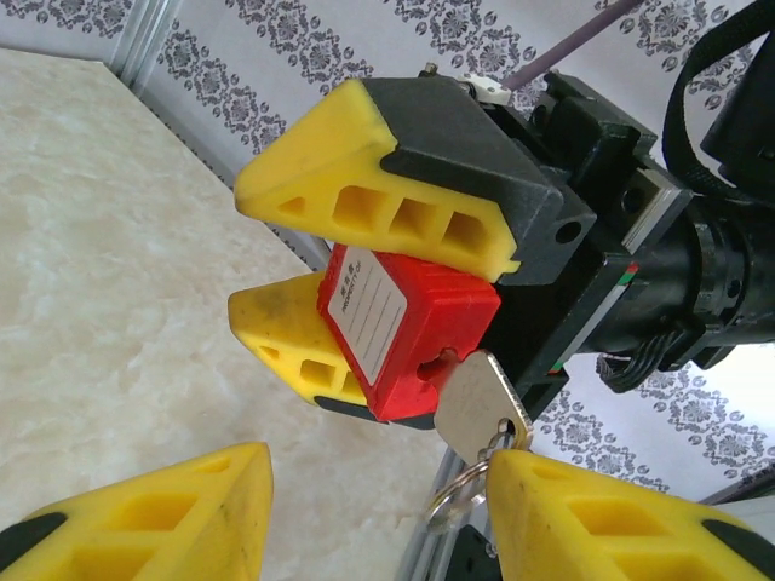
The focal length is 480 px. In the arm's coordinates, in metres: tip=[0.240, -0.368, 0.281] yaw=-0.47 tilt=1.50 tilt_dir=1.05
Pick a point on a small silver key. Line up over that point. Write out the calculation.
Small silver key: pixel (482, 406)
Spot straight below the gripper: below the picture
Error right in the picture ≈ 0.011 m
Error up in the picture ≈ 0.009 m
Picture right, in the arm's axes = (cos(yaw), sin(yaw)) = (cos(-0.47), sin(-0.47)) = (0.892, -0.453)
Picture up, in the arm's axes = (-sin(yaw), cos(yaw)) = (0.453, 0.892)
Move = error right × picture right + error up × picture up = 0.011 × (0.892, -0.453) + 0.009 × (0.453, 0.892) = (0.014, 0.003) m
New position = tip + move = (0.240, -0.368) + (0.014, 0.003) = (0.254, -0.365) m
Length of the move = √(0.014² + 0.003²) = 0.014 m
Lined up before moving (within 0.02 m)? 0.014 < 0.02, so yes
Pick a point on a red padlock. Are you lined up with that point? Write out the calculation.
Red padlock: pixel (400, 321)
Spot straight below the gripper: below the picture
Error right in the picture ≈ -0.009 m
Error up in the picture ≈ 0.022 m
Picture right, in the arm's axes = (cos(yaw), sin(yaw)) = (cos(-0.47), sin(-0.47)) = (0.892, -0.453)
Picture up, in the arm's axes = (-sin(yaw), cos(yaw)) = (0.453, 0.892)
Move = error right × picture right + error up × picture up = -0.009 × (0.892, -0.453) + 0.022 × (0.453, 0.892) = (0.002, 0.024) m
New position = tip + move = (0.240, -0.368) + (0.002, 0.024) = (0.242, -0.344) m
Length of the move = √(0.002² + 0.024²) = 0.024 m
Lined up (within 0.02 m)? 0.024 ≥ 0.02, so no
